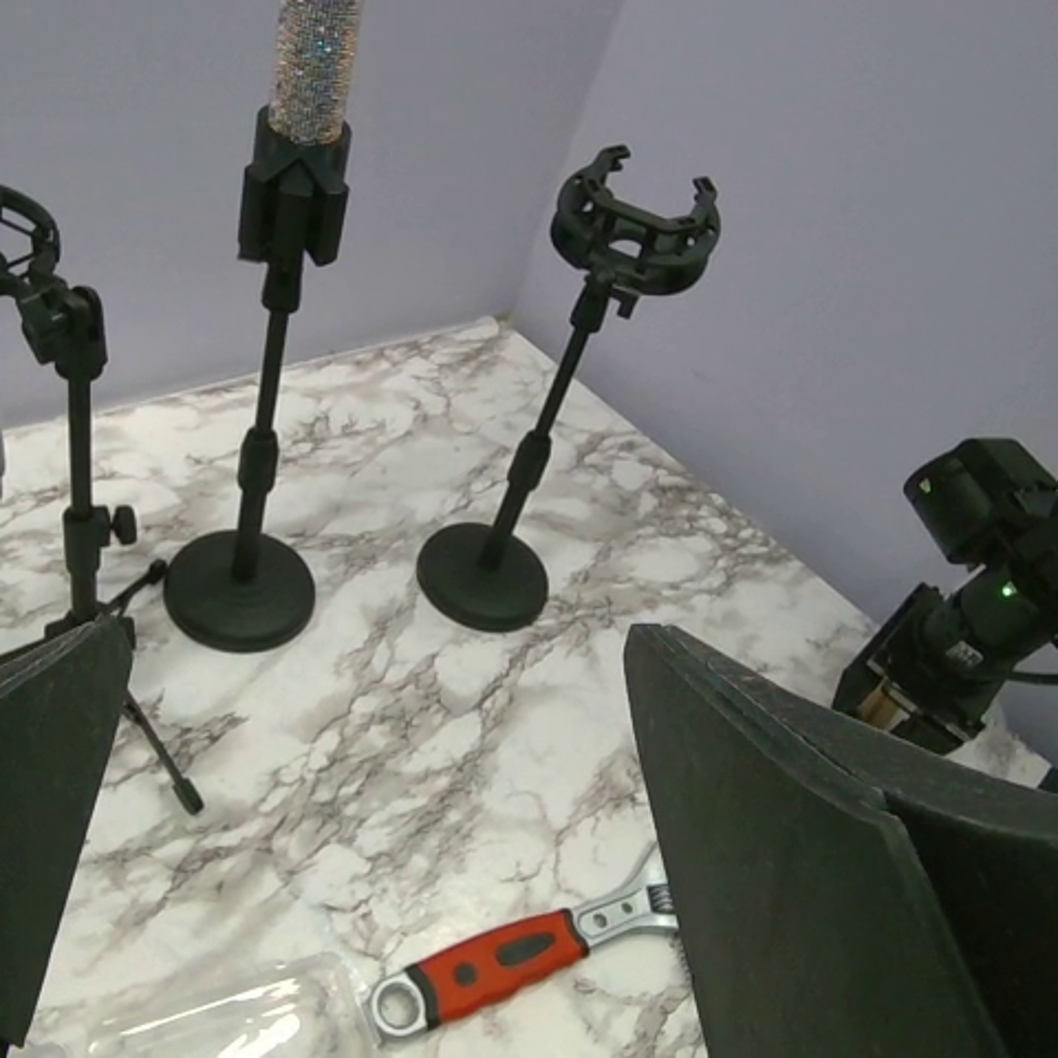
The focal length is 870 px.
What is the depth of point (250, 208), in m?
0.41
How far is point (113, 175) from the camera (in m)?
0.63
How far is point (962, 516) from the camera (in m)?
0.54
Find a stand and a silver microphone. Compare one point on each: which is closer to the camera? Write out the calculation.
Stand: pixel (239, 589), depth: about 62.2 cm
Silver microphone: pixel (316, 45), depth: about 40.5 cm
Comparison: 40.5 < 62.2
Closer: silver microphone
